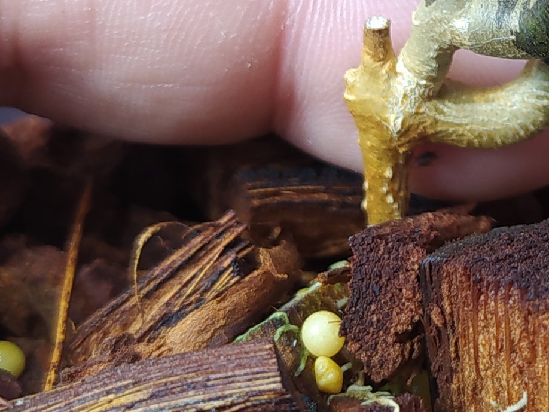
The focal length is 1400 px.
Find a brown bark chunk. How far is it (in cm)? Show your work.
Position in the image: (188, 299)
Endpoints: (65, 375), (294, 247)
Apparent size = √((294 − 65)² + (375 − 247)²) = 262 px
Real size ≈ 1.7 cm
Depth = focal length × real size / apparent size = 1400 × 1.7 / 262 = 9.1 cm
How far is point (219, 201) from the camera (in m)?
0.10
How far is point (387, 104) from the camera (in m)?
0.09
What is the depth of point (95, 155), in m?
0.11
